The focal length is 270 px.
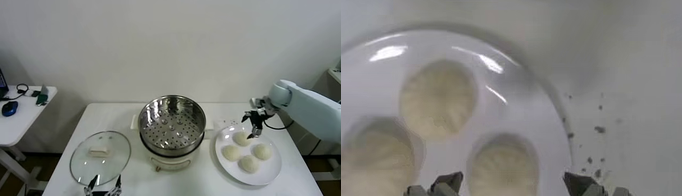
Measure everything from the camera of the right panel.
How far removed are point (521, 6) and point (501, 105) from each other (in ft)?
0.44

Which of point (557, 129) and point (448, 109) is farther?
point (557, 129)

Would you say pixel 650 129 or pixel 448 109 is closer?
pixel 448 109

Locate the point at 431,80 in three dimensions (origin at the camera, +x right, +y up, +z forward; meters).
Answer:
(-0.083, 0.017, 0.276)

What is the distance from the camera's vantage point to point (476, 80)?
31.6cm

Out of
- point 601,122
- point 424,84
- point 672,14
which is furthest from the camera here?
point 672,14

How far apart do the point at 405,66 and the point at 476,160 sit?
0.436 ft

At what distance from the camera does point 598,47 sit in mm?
367

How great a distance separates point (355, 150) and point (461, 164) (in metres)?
0.11

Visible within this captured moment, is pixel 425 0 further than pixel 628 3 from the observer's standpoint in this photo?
No

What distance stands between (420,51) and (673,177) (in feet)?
1.18

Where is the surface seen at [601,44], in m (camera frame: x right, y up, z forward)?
(0.119, 0.071, 0.368)

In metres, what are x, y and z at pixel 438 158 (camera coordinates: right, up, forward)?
(-0.084, -0.070, 0.301)

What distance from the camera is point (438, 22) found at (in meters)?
0.33

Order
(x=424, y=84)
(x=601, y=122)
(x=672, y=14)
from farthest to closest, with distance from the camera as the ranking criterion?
1. (x=672, y=14)
2. (x=601, y=122)
3. (x=424, y=84)

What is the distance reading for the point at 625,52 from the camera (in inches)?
14.68

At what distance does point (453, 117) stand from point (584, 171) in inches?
7.01

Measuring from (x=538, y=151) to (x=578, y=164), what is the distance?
5.8 cm

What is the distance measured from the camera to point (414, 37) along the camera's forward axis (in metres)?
0.29

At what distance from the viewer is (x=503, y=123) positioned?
1.049 feet

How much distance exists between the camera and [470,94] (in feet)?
1.01

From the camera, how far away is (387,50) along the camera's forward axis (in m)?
0.29

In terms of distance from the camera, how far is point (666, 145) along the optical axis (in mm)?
364
